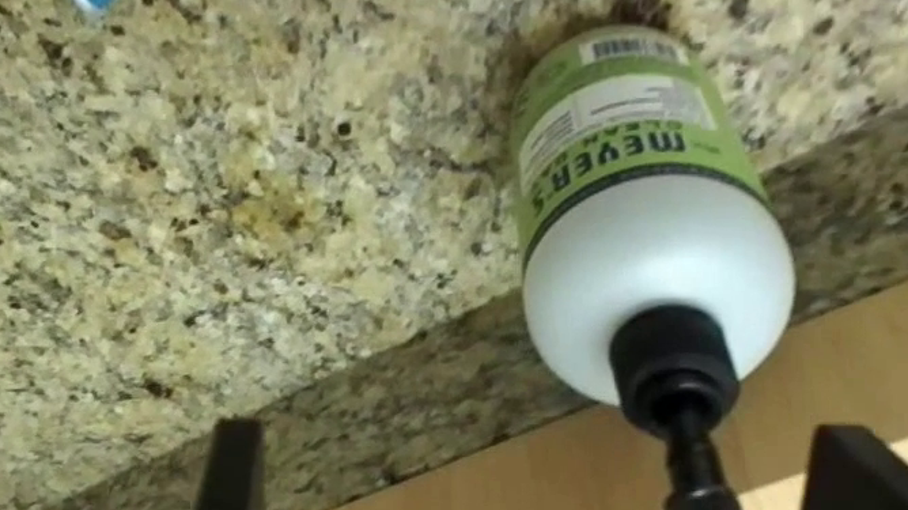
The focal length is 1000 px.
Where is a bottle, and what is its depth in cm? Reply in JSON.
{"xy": [658, 264], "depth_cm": 23.4}
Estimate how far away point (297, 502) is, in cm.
38.0
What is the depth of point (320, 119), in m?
0.35
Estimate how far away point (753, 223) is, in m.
0.24
